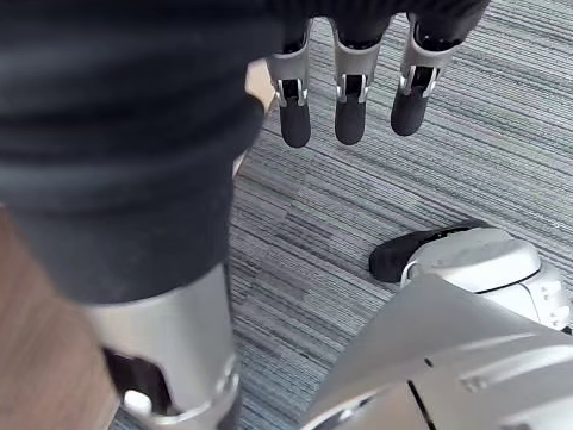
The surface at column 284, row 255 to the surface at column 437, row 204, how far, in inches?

10.5in

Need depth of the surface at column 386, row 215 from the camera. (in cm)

58.2cm

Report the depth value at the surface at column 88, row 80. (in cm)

4.4cm

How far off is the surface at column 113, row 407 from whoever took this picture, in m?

0.633m

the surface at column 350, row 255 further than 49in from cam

no

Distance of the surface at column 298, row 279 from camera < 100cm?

yes

